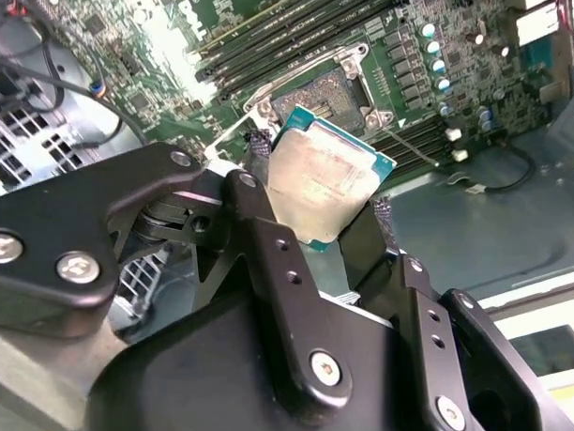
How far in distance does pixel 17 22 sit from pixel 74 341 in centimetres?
29.5

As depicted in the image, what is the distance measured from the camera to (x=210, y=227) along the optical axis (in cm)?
10.5

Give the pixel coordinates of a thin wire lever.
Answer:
(419,153)

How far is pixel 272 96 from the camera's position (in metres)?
0.283

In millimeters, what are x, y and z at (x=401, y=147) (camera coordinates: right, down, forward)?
(94, -56, 306)

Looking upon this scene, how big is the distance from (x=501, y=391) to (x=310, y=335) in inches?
2.26

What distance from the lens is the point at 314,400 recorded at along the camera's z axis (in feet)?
0.185

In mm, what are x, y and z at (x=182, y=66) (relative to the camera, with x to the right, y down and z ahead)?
(-78, -111, 275)

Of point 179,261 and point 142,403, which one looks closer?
point 142,403

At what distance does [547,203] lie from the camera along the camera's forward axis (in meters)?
0.239

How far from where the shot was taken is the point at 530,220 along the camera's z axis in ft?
0.776

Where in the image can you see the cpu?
[324,183]

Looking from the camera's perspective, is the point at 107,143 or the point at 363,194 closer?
the point at 363,194

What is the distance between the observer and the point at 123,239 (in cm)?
8.9

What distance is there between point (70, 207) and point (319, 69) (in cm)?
23.8

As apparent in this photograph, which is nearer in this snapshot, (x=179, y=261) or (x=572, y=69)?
(x=572, y=69)

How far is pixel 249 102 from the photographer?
0.945 ft

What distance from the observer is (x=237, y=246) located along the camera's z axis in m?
0.091

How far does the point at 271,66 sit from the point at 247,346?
0.799 feet
